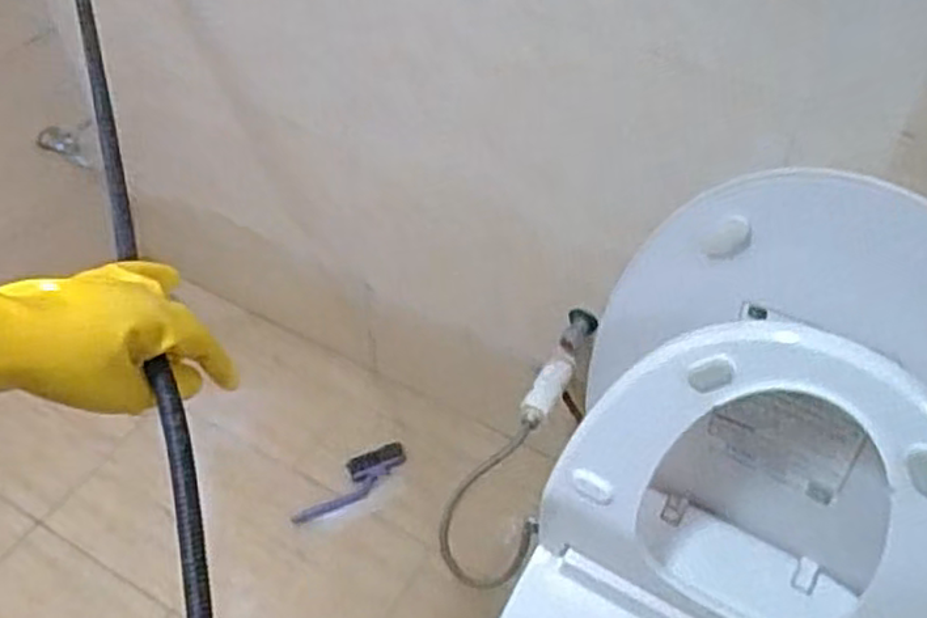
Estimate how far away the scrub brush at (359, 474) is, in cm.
149.6
